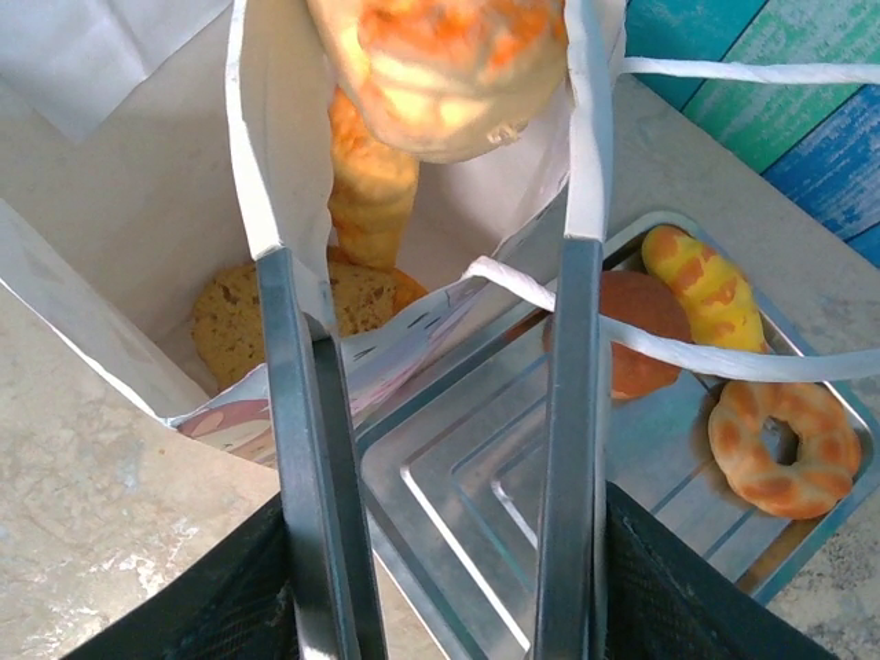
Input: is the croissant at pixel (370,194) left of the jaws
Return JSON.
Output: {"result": true}
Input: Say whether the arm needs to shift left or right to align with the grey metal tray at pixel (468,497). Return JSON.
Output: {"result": "right"}
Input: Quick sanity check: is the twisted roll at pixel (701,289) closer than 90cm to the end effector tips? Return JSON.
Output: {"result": true}
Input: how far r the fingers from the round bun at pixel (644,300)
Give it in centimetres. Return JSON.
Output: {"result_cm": 31.7}
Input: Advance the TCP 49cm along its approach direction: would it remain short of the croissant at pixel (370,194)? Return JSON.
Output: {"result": false}
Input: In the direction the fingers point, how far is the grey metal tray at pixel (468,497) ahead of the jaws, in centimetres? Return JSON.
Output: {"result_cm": 19.9}
